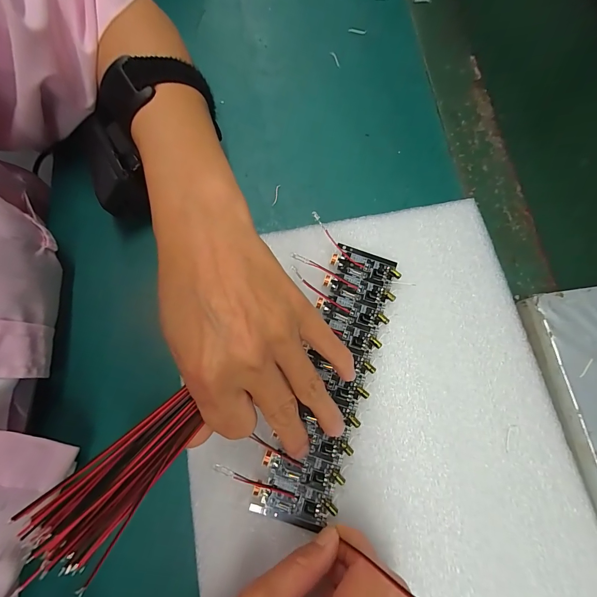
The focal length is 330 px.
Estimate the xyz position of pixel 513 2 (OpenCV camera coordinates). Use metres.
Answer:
(0.412, -0.565, 0.624)

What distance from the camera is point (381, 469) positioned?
0.19 metres

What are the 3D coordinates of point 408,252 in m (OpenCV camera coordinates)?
(0.075, -0.031, 0.225)

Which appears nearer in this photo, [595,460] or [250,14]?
[595,460]

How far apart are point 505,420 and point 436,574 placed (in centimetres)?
9.1

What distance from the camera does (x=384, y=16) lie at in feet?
0.97

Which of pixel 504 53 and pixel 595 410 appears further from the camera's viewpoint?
pixel 504 53

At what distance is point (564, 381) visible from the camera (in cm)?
19.7

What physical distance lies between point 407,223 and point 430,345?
8.5 centimetres

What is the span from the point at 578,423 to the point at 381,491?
0.12m

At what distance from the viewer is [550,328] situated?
0.665 feet

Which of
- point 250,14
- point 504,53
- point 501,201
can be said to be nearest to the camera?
point 501,201

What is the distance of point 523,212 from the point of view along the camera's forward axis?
24.8cm

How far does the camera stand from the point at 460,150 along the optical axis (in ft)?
0.86

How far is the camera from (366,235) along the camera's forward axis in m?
0.23

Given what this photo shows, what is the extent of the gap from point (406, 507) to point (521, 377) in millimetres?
104

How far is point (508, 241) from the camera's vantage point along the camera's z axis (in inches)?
9.51

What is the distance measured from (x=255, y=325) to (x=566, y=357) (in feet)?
0.62

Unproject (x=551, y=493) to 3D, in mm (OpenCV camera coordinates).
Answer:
(142, 110, 188)

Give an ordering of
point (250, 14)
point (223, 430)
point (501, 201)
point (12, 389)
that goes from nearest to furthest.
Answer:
point (223, 430) < point (12, 389) < point (501, 201) < point (250, 14)

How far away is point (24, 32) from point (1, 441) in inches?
7.95

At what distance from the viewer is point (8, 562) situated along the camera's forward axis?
0.519 feet

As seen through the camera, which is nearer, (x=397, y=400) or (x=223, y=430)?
(x=223, y=430)
